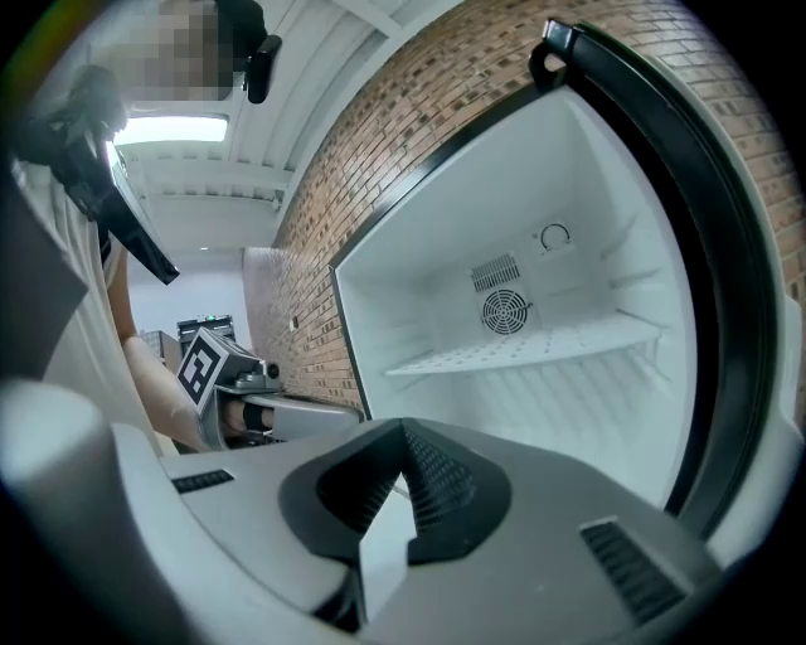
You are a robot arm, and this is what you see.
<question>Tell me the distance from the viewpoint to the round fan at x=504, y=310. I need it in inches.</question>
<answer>12.5 inches</answer>
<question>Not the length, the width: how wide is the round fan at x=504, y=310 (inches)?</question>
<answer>3.1 inches</answer>
